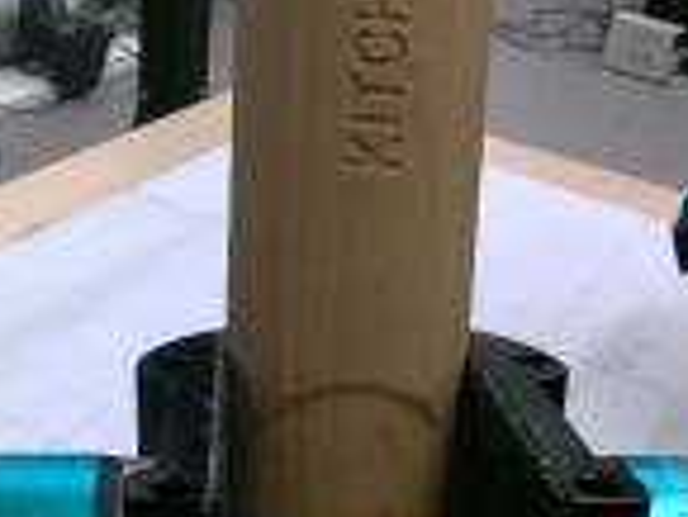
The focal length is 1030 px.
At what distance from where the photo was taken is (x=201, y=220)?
58.4cm

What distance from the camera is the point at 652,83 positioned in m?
3.344

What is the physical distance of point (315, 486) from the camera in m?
0.096

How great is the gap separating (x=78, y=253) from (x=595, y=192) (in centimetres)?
36.9

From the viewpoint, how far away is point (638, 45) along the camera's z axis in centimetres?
334.1

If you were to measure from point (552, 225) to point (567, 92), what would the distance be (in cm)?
263.7

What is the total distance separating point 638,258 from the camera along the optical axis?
2.019 ft

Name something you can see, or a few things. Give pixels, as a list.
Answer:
- handle (367, 158)

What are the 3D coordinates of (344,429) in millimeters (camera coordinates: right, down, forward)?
(0, 16, 96)

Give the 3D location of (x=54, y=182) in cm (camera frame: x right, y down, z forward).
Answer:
(-17.9, -4.6, 62.9)

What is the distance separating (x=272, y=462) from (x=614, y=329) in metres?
0.459

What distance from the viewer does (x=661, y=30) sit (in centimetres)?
327.4

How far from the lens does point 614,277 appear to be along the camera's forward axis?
1.921 ft

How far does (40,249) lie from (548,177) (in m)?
0.369

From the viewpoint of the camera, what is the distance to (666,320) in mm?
548
